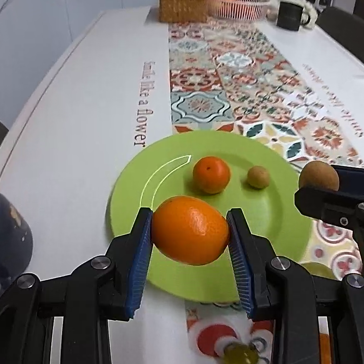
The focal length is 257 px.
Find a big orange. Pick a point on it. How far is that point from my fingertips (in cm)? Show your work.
Where the fingertips would meet: at (189, 216), depth ≈ 13.1 cm
Big orange: at (191, 230), depth ≈ 10.1 cm
Ahead = object depth - fingertip depth = 10.1 - 13.1 = -3.0 cm
Right of the fingertips ≈ 0.1 cm
Down from the fingertips ≈ -0.2 cm
Total distance = √(ahead² + right² + down²) = √((-3.0)² + 0.1² + (-0.2)²) = 3.0 cm
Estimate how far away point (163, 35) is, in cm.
67.2
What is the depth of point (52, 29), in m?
1.342
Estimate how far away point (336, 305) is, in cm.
6.1
